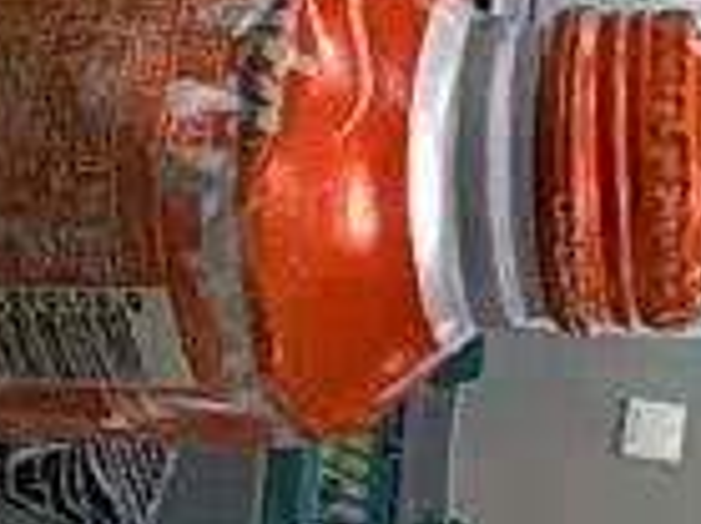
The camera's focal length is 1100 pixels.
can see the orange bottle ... Yes.
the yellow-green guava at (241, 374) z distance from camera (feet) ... Yellow-green guava not found.
